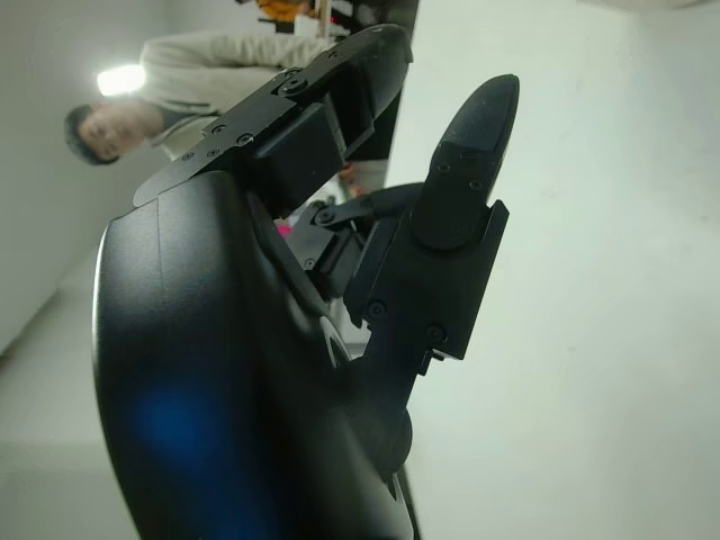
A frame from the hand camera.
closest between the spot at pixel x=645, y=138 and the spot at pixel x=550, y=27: The spot at pixel x=645, y=138
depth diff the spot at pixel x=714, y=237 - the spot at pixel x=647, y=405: -0.033 m
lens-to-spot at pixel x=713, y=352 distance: 0.137 m
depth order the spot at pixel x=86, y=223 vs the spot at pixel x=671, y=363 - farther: The spot at pixel x=86, y=223
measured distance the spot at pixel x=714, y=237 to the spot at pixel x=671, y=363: 0.062 m
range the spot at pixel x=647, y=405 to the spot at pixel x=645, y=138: 0.138 m
